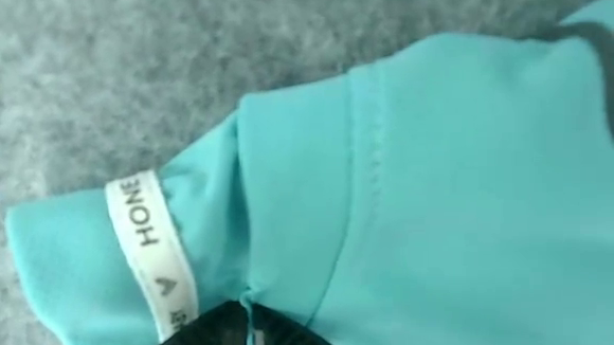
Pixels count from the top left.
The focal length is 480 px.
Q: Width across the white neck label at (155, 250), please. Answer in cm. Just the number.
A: 1.1
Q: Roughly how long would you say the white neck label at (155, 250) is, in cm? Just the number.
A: 3.6
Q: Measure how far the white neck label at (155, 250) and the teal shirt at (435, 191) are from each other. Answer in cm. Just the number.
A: 5.9
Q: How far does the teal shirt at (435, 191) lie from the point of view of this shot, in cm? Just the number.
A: 9.9
